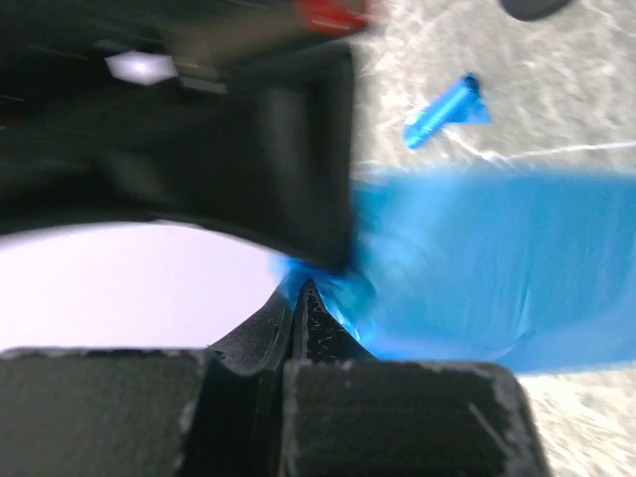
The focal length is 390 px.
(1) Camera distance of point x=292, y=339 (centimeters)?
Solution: 9.0
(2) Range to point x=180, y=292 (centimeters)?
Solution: 55.5
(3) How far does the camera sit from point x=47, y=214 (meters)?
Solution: 0.074
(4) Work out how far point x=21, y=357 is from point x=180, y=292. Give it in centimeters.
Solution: 55.1
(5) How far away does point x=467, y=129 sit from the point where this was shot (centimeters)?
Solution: 48.7
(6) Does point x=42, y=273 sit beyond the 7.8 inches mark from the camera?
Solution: Yes.
